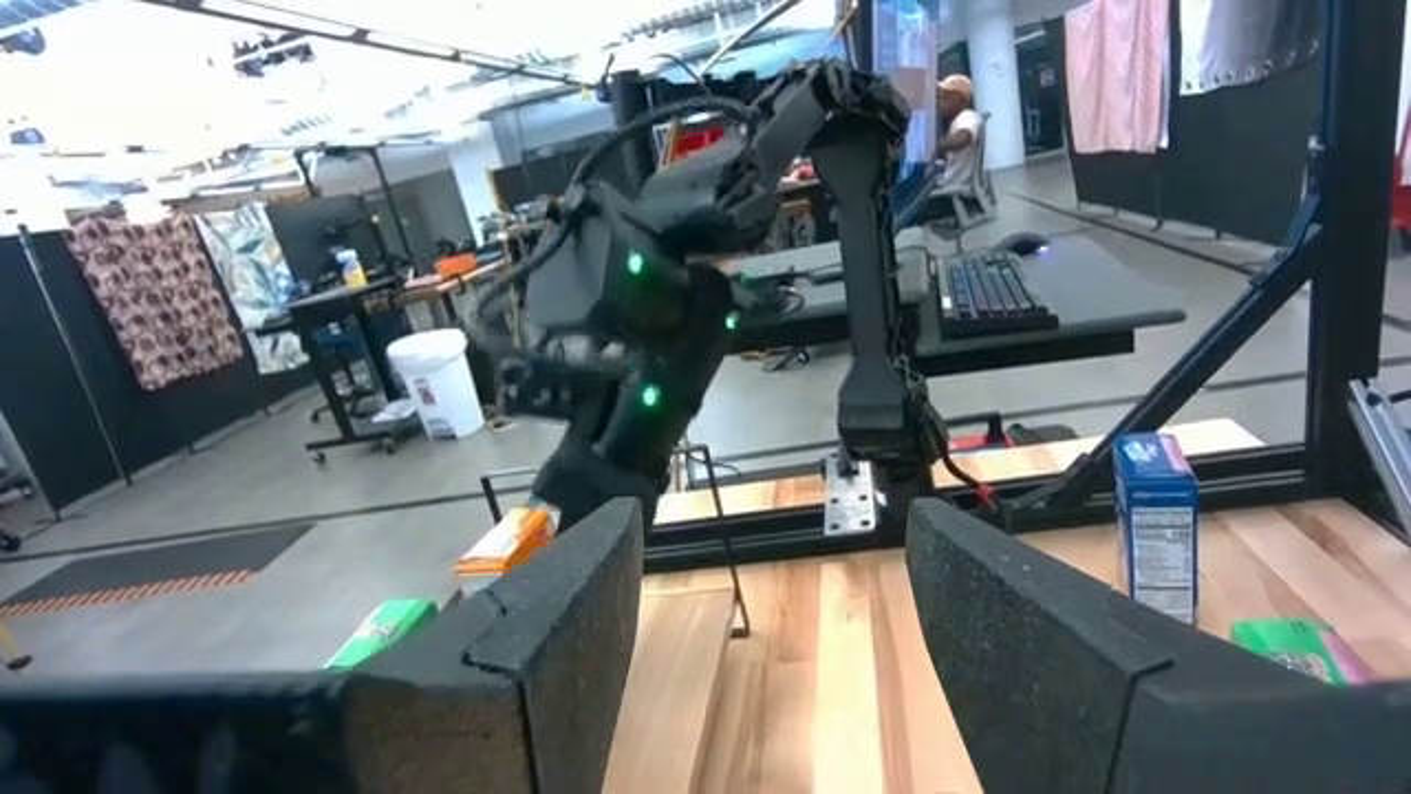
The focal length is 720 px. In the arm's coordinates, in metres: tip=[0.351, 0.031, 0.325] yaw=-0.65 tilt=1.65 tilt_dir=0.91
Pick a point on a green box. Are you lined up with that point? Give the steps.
Green box: pixel (380, 625)
Going straight down, the gripper lands: below the picture
Gap right in the picture ≈ -0.251 m
Gap up in the picture ≈ 0.279 m
Picture right, in the arm's axes = (cos(yaw), sin(yaw)) = (cos(-0.65), sin(-0.65)) = (0.796, -0.605)
Picture up, in the arm's axes = (-sin(yaw), cos(yaw)) = (0.605, 0.796)
Move = gap right × picture right + gap up × picture up = -0.251 × (0.796, -0.605) + 0.279 × (0.605, 0.796) = (-0.031, 0.374) m
Goal = tip + move = (0.351, 0.031) + (-0.031, 0.374) = (0.320, 0.405) m
Length of the move = √((-0.031)² + 0.374²) = 0.375 m
Lined up (within 0.02 m)? 0.375 ≥ 0.02, so no
